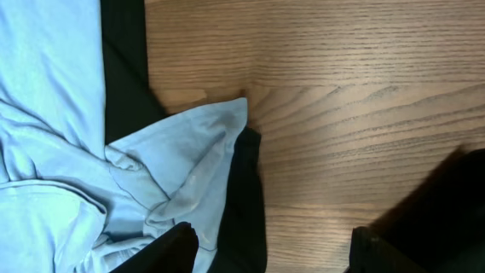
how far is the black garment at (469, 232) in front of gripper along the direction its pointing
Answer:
12.3 cm
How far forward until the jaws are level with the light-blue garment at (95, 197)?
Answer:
16.1 cm
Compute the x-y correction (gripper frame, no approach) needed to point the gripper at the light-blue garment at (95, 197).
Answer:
18.7 cm left / 11.0 cm down
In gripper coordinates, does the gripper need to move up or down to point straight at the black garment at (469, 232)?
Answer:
down
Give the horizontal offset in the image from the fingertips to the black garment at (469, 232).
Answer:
18.5 cm right
